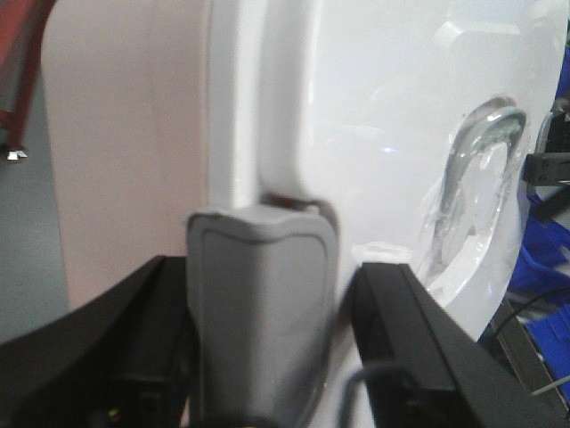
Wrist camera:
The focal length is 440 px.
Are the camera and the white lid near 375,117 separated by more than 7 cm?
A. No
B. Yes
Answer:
B. Yes
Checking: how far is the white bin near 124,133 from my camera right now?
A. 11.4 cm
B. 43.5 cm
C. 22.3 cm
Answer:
A. 11.4 cm
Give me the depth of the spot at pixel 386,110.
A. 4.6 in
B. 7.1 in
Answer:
A. 4.6 in
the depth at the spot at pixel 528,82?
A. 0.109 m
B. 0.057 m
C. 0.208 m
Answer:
C. 0.208 m
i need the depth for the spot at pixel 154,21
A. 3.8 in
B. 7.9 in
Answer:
A. 3.8 in
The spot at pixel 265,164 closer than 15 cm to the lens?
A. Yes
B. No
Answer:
A. Yes
